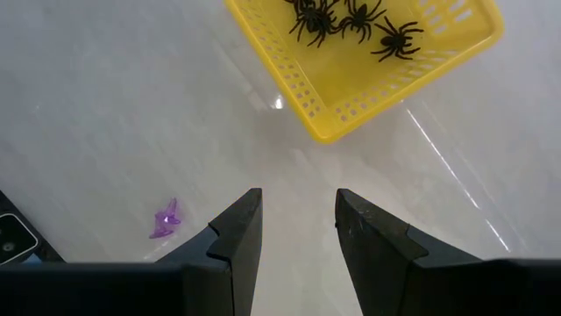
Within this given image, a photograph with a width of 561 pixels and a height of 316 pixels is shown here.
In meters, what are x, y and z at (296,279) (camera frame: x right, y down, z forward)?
(0.016, 0.110, 0.254)

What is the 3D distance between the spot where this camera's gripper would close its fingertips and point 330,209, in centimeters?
13.3

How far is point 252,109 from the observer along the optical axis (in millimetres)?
229

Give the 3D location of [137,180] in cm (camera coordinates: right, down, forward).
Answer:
(-12.9, 2.2, 25.9)

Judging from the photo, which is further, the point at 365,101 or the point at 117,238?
the point at 117,238

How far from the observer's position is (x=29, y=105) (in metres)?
0.26

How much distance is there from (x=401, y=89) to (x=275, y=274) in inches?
7.39

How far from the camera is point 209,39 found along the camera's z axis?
223 millimetres

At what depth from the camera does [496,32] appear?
0.469 ft

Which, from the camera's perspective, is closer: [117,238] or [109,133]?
[109,133]

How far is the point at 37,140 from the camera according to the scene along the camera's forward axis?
268 millimetres

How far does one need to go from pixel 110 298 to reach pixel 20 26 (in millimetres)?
323

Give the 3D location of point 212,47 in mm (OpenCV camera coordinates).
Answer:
(-52, -85, 224)

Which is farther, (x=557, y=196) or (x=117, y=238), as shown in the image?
(x=117, y=238)

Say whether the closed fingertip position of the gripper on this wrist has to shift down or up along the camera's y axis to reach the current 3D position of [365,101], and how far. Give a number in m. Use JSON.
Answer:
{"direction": "up", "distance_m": 0.054}

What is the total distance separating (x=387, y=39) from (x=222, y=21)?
0.12 meters

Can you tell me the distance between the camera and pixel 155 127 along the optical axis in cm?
24.5

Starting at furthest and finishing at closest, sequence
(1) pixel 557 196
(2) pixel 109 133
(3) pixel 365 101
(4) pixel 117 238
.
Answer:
(4) pixel 117 238, (2) pixel 109 133, (1) pixel 557 196, (3) pixel 365 101

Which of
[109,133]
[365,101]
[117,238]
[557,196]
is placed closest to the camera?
[365,101]

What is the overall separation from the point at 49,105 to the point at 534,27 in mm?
388

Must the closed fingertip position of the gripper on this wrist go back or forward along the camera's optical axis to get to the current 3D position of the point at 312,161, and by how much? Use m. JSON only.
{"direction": "forward", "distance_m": 0.120}

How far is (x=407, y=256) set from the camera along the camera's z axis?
2.43 inches

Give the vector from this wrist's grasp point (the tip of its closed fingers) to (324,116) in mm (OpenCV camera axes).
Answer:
(21, -46, 85)

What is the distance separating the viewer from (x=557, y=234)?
0.694 feet

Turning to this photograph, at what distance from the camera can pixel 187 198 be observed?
25.4 cm

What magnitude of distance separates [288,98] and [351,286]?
0.18 m

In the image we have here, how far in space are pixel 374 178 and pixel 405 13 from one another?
0.12 m
